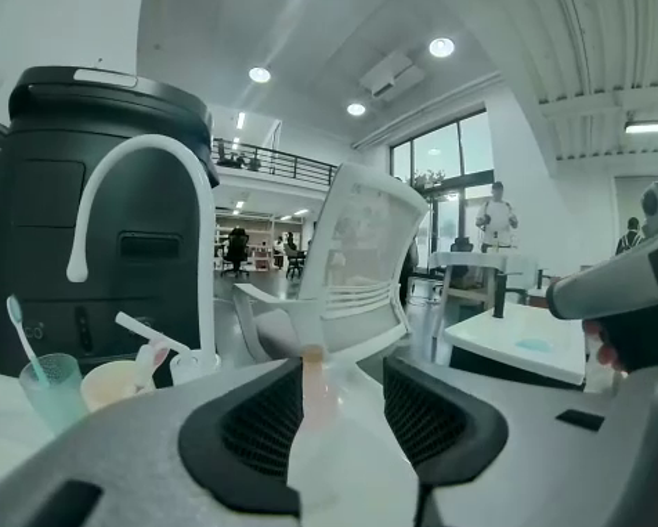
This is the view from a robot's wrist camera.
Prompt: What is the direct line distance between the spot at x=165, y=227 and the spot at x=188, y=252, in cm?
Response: About 7.4 cm

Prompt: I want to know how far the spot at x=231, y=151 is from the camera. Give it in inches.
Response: About 191.7 in

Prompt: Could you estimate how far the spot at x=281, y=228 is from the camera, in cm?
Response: About 579.0 cm

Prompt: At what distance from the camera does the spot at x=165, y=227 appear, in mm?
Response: About 365 mm

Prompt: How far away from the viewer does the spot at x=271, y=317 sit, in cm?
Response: About 72.1 cm

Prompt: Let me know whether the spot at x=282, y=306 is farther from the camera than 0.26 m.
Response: Yes

